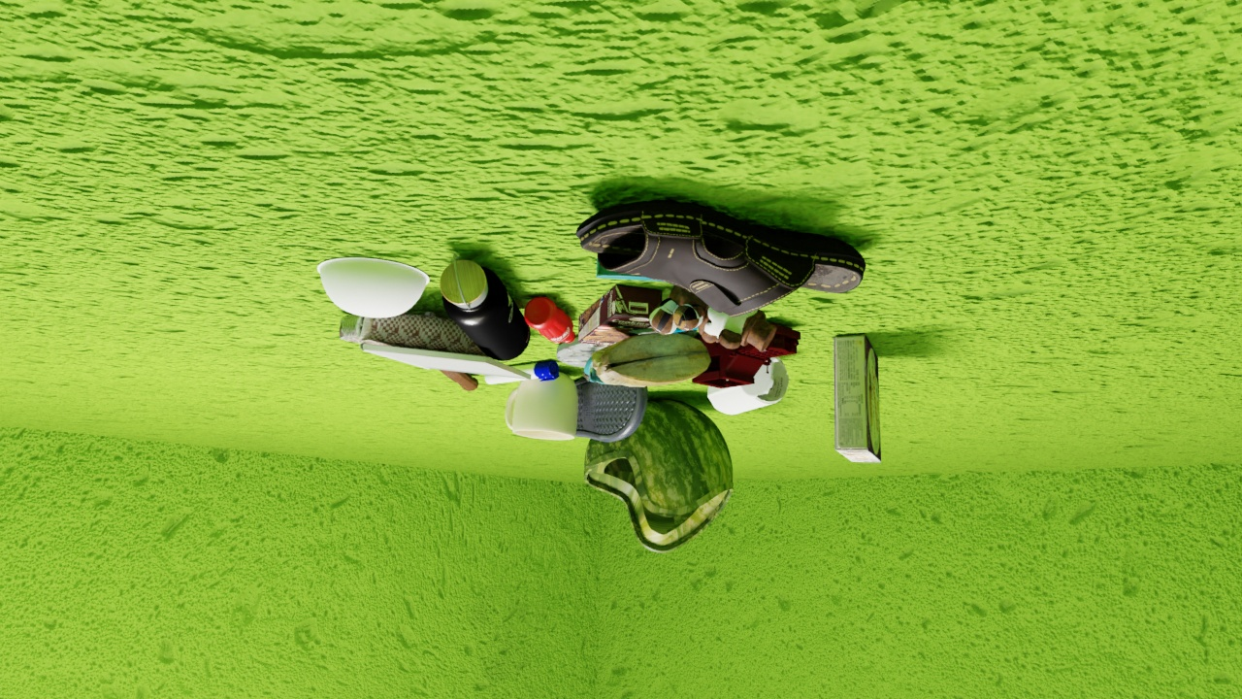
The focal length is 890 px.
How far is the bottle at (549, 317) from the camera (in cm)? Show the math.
Edges: (528, 301), (571, 341)
True span across the line of sight ≈ 6.7 cm
Span in the image = sqrt((571 - 528)^2 + (341 - 301)^2) = 59 px
Distance from the camera = focal length * true span / span in the image = 890 * 6.7 / 59 = 101.1 cm
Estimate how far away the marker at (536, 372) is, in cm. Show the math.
Edges: (484, 375), (560, 370)
True span across the line of sight ≈ 11.4 cm
Span in the image = sqrt((560 - 484)^2 + (375 - 370)^2) = 76 px
Distance from the camera = focal length * true span / span in the image = 890 * 11.4 / 76 = 133.5 cm
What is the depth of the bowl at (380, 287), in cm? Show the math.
Edges: (316, 268), (430, 280)
True span across the line of sight ≈ 11.5 cm
Span in the image = sqrt((430 - 316)^2 + (280 - 268)^2) = 115 px
Distance from the camera = focal length * true span / span in the image = 890 * 11.5 / 115 = 89.0 cm
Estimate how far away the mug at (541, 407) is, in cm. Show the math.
Edges: (505, 408), (578, 408)
True span across the line of sight ≈ 11.2 cm
Span in the image = 578 - 505 = 73 px
Distance from the camera = focal length * true span / span in the image = 890 * 11.2 / 73 = 136.5 cm
